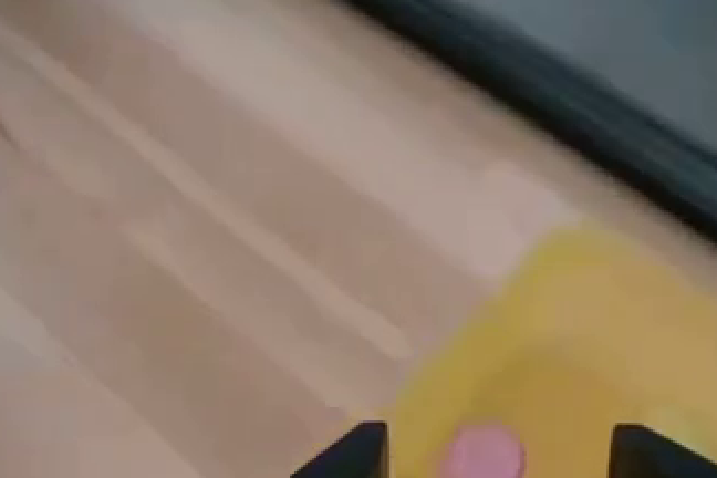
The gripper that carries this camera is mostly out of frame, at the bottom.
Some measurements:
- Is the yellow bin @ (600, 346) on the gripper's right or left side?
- Right.
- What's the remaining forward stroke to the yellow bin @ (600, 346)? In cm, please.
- Roughly 19.1 cm.
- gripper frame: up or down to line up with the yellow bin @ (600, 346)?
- Down.
